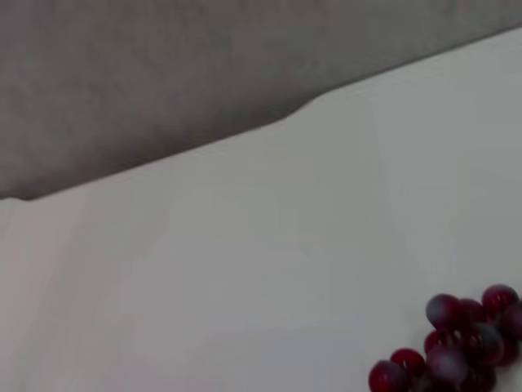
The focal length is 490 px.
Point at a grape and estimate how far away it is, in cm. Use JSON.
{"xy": [388, 377], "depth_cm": 24.6}
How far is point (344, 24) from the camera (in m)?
0.484
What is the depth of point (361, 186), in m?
0.408
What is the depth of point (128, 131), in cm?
57.4
